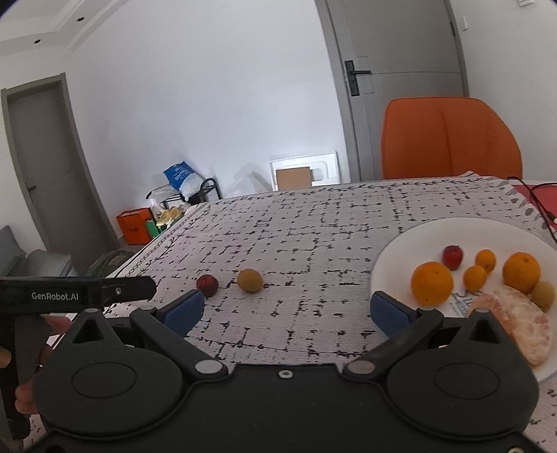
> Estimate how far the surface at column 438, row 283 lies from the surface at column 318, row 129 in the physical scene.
1.58 meters
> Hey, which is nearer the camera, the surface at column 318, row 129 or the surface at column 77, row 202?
the surface at column 318, row 129
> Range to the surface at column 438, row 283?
0.18 meters
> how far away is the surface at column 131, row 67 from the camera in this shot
1.58 meters
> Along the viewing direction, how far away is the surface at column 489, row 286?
0.19 meters
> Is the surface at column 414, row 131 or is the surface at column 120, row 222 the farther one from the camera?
the surface at column 120, row 222
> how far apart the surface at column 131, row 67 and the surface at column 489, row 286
2.50 meters
